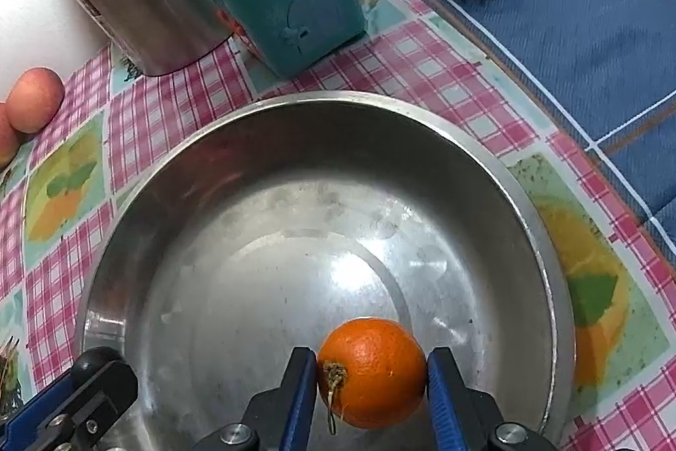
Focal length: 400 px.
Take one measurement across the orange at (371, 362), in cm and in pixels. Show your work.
Actual size ≈ 3.5 cm
Opposite edges: (369, 317), (375, 428)
Size in pixels = √((375 − 369)² + (428 − 317)²) = 111 px
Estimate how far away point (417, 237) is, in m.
0.181
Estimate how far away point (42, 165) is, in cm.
28.8
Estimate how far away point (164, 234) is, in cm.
20.4
